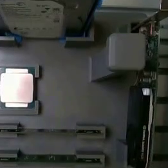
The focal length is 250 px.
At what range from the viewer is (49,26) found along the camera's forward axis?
286mm

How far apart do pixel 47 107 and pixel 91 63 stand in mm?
82

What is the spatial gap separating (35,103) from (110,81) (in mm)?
103

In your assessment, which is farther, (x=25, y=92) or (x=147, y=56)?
(x=25, y=92)

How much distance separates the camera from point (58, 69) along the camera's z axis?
0.338m

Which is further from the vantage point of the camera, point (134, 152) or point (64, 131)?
point (64, 131)

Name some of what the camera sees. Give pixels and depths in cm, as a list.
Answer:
- hard drive (33, 13): 24.3 cm
- ram (49, 158): 33.0 cm
- CPU (18, 87): 31.6 cm

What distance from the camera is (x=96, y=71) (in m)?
0.304

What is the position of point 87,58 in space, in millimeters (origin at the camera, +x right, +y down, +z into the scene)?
(3, -33, 344)

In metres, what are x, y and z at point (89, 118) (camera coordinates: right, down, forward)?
(0.006, 0.045, 0.339)

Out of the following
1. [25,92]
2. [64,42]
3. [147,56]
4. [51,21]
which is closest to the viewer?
[51,21]

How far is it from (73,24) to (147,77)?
9.8cm

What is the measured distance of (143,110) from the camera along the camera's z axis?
0.907 ft

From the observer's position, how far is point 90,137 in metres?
0.318

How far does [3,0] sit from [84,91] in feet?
0.540

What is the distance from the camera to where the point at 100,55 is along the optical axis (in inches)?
10.77

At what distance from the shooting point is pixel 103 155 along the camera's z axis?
1.046 feet

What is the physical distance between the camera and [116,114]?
344mm
